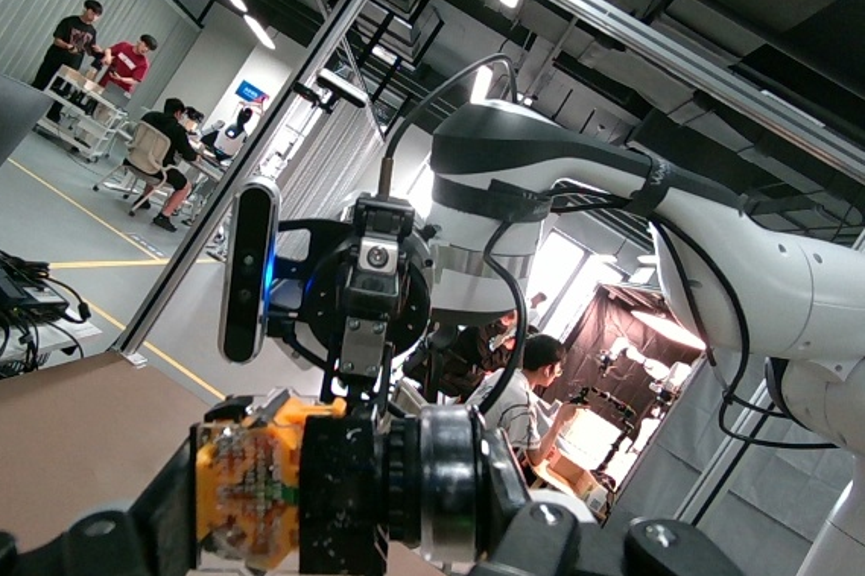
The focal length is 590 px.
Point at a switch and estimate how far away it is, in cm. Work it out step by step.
Pixel: (304, 493)
Endpoints: (300, 501), (380, 501)
Size in the image = 380 - 300 = 80 px
Physical size ≈ 1.8 cm
Distance from the camera = focal length · physical size / size in the image = 590 · 1.8 / 80 = 13.3 cm
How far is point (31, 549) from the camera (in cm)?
68.0
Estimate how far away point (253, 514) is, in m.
0.13
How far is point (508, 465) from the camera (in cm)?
13.3
